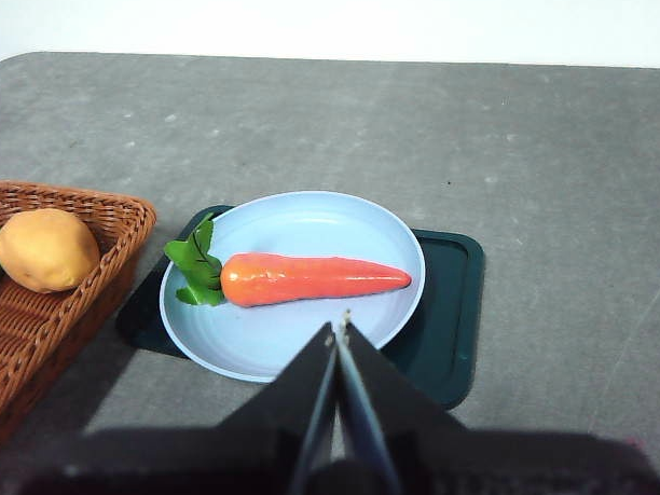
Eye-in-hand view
Which has more distance from the camera: point (187, 27) or the carrot @ (312, 279)?
1. point (187, 27)
2. the carrot @ (312, 279)

1

Is point (485, 361) nearer to the camera than the brown wicker basket @ (113, 216), or the other way round?
1. point (485, 361)
2. the brown wicker basket @ (113, 216)

1

Length of the straight line joining the yellow-brown potato @ (43, 249) and point (490, 14)?
1. 27.6 cm
2. 58.7 cm

2

Determine whether the yellow-brown potato @ (43, 249) is positioned at a distance of less than 20 cm from the camera.
1. Yes
2. No

2

Of point (181, 142) and point (640, 282), which has the smaller depth?
1. point (181, 142)
2. point (640, 282)

2

Point (542, 152) or the dark tray @ (450, 307): which one is farther away from the camera?
1. the dark tray @ (450, 307)
2. point (542, 152)

2

i need the depth for point (73, 193)
1. 41.2 cm
2. 15.1 cm
3. 24.9 cm

1

